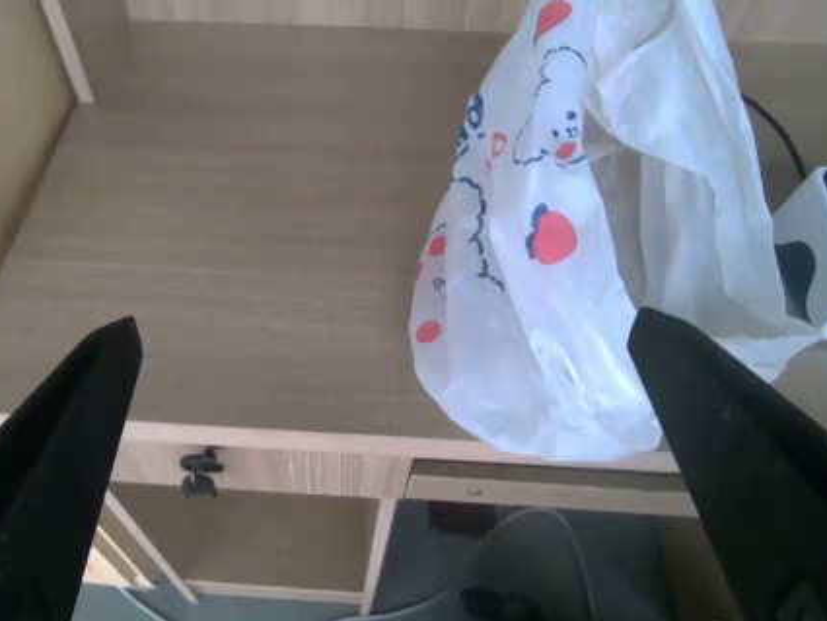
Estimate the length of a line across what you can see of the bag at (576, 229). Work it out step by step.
True size ≈ 24.5 cm
Opposite edges: (414, 282), (759, 171)
Size in pixels = √((759 - 414)² + (282 - 171)²) = 362 px
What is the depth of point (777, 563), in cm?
8.5
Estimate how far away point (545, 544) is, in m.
1.081
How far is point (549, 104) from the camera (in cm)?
33.5
